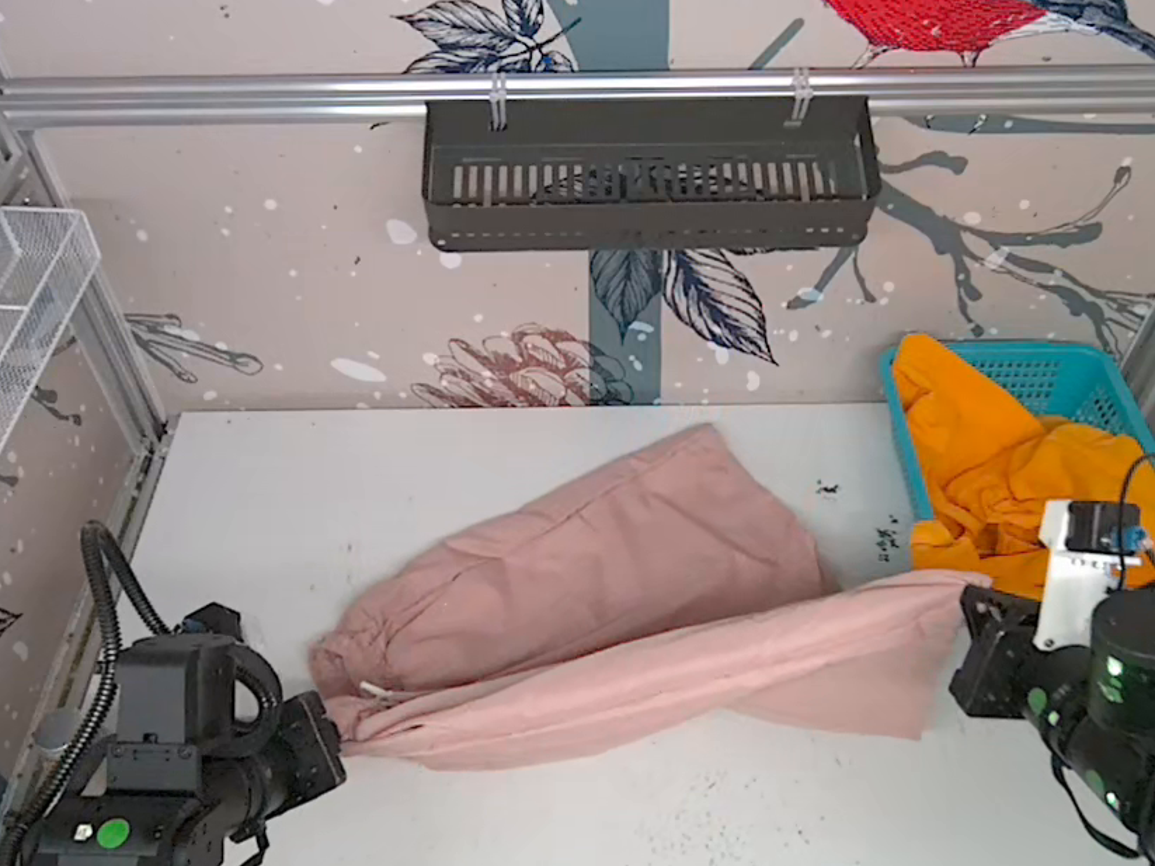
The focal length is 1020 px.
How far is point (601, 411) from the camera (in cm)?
125.6
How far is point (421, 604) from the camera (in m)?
1.034
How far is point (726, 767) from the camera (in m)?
0.945
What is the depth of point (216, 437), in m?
1.223
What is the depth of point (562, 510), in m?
1.120
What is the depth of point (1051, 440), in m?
1.086
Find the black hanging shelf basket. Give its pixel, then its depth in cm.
(796, 169), 95.6 cm
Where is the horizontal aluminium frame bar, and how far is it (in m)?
(475, 98), 0.914 m
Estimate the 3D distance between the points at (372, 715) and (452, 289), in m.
0.532
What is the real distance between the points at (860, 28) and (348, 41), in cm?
46.7
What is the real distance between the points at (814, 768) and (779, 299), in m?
0.526
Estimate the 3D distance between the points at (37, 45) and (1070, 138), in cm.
97.4
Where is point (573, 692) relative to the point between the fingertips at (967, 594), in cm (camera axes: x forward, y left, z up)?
2.5, 27.5, -7.3
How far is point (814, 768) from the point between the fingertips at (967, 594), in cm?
30.7
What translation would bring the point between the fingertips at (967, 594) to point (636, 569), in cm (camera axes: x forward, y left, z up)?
36.5, 21.1, -0.6
